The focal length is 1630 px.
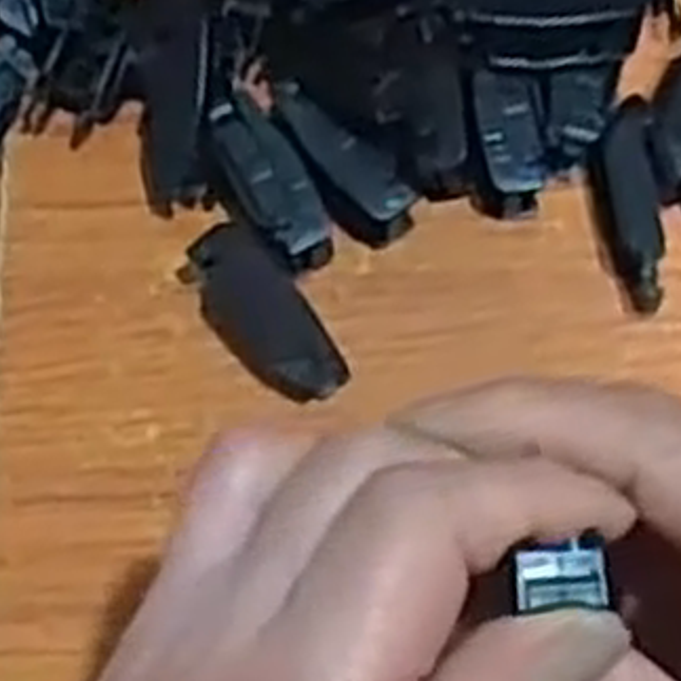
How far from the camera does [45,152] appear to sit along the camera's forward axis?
433 millimetres

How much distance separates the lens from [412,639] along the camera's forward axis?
0.249m

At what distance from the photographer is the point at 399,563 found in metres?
0.250

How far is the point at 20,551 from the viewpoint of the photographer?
15.29 inches

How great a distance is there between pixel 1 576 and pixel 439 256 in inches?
5.39

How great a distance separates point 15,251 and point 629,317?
0.158 metres

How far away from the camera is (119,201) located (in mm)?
428

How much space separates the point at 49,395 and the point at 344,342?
0.075 meters

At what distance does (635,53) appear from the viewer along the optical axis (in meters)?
0.440

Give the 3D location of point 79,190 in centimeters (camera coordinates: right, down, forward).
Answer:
(-6.9, -3.9, 42.9)

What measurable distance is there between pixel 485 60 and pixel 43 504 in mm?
159

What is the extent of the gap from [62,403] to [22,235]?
4.9 cm

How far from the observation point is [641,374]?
40.7cm

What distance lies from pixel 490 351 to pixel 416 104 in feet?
0.214

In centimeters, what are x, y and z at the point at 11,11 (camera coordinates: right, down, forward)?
(-8.7, -8.6, 43.2)

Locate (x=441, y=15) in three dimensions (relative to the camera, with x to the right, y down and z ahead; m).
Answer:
(0.026, -0.083, 0.426)

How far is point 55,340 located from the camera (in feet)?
1.355

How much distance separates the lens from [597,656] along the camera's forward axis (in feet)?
0.852
